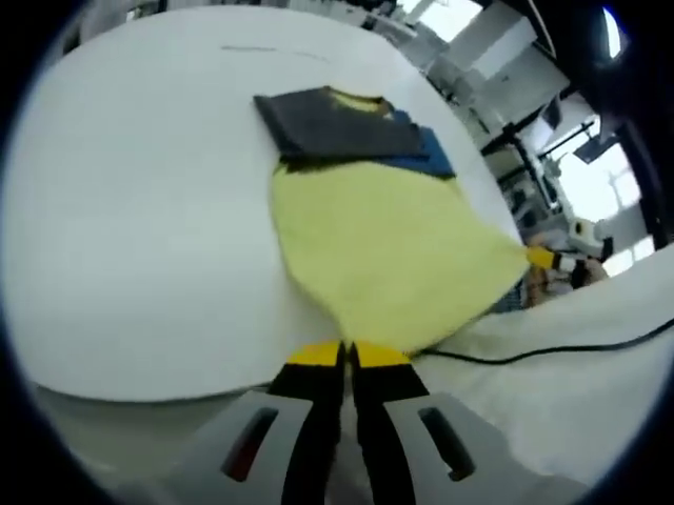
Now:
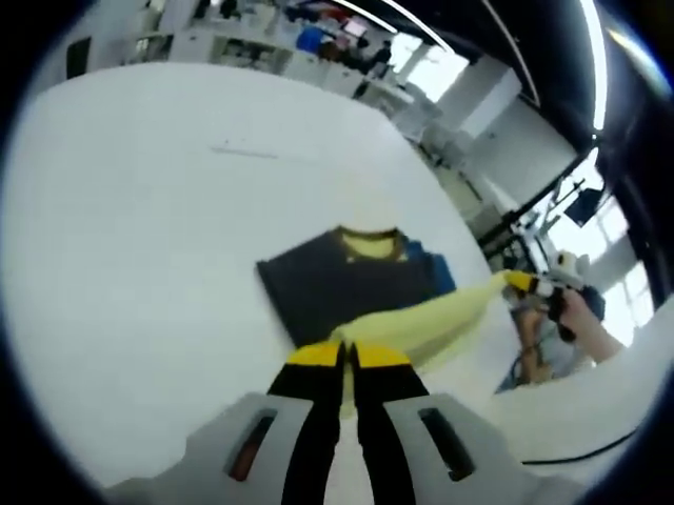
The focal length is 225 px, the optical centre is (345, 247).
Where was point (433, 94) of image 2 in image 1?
[445, 35]
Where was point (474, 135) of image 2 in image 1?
[487, 75]
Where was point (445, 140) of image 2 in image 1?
[456, 76]
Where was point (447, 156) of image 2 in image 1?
[457, 91]
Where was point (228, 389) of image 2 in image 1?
[211, 173]
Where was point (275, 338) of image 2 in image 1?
[262, 140]
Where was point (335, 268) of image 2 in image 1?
[321, 107]
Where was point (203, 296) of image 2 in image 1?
[208, 116]
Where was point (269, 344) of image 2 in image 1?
[256, 144]
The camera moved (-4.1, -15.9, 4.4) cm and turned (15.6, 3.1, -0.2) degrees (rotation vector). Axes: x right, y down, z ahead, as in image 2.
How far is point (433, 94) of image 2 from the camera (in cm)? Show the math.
In image 1: (445, 35)
Lens distortion: too large to triangulate
Estimated depth ≈ 380.5 cm
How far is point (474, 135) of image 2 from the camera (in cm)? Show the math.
In image 1: (487, 75)
Lens distortion: too large to triangulate
Estimated depth ≈ 344.9 cm
